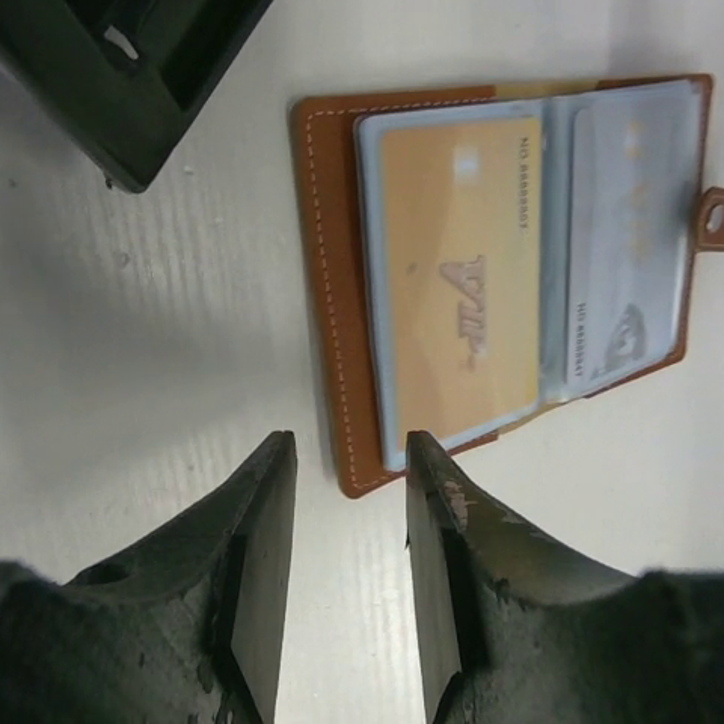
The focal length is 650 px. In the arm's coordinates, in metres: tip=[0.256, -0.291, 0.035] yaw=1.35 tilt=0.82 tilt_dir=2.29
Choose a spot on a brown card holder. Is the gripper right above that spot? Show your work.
Brown card holder: at (323, 116)
Going straight down, the gripper lands at: (298, 414)
Error right in the image ≈ 0.007 m
Error up in the image ≈ 0.073 m
Image right, in the arm's axes = (cos(yaw), sin(yaw)) = (cos(1.35), sin(1.35)) = (0.219, 0.976)
Image up, in the arm's axes = (-sin(yaw), cos(yaw)) = (-0.976, 0.219)
Move = error right * image right + error up * image up = 0.007 * (0.219, 0.976) + 0.073 * (-0.976, 0.219) = (-0.070, 0.023) m
Goal = tip + move = (0.256, -0.291) + (-0.070, 0.023) = (0.186, -0.268) m
Length of the move = sqrt((-0.070)^2 + 0.023^2) = 0.074 m
Lined up (within 0.02 m)? 0.074 >= 0.02, so no
